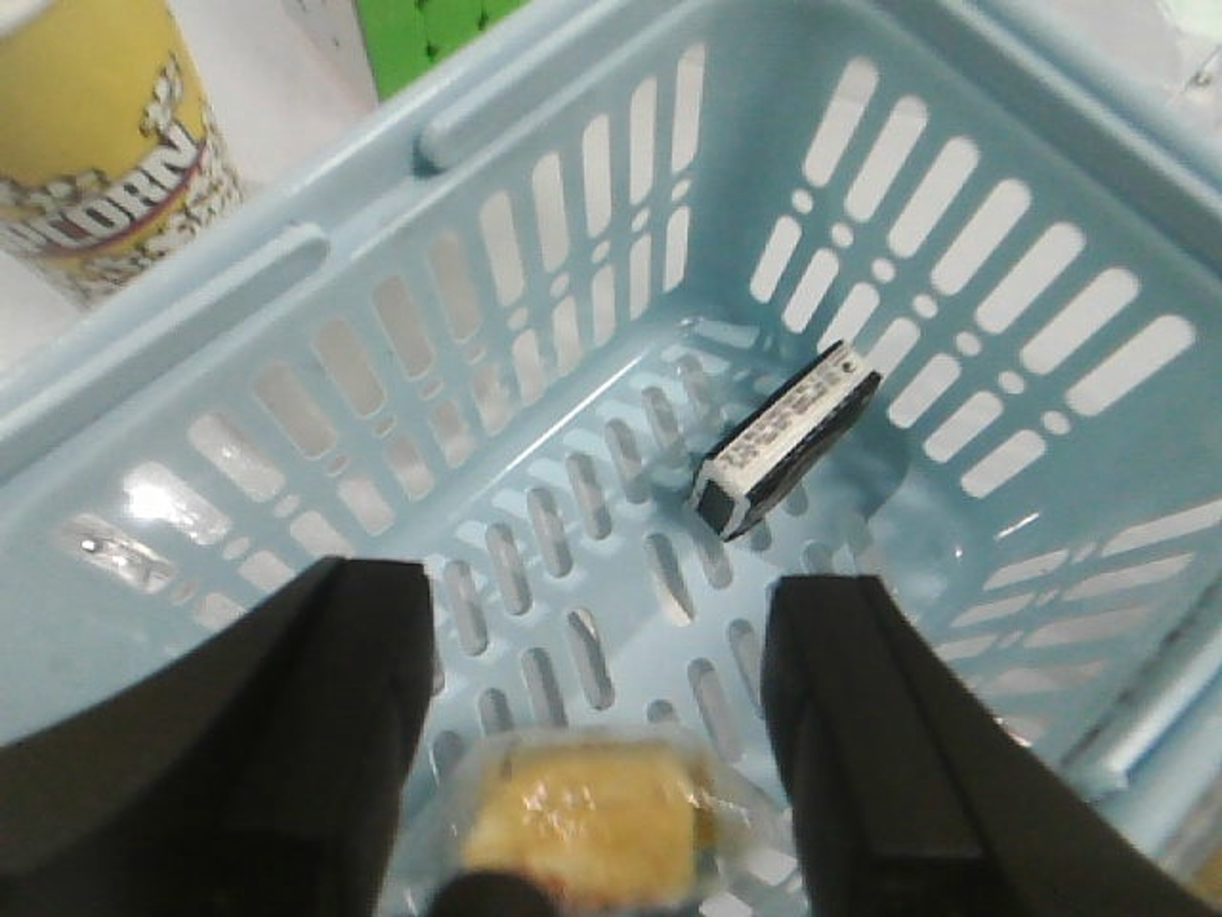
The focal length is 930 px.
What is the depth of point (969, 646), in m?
0.321
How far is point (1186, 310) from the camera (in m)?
0.248
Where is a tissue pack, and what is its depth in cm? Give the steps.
Location: (789, 436)
Edges: (704, 518), (861, 360)
Apparent size = sqrt((861 - 704)**2 + (518 - 360)**2) = 223 px
True size ~ 8.4 cm
Distance from the camera = focal length * true size / apparent size = 930 * 8.4 / 223 = 35.0 cm
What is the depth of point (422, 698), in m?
0.112
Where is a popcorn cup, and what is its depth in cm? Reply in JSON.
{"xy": [105, 146], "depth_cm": 30.5}
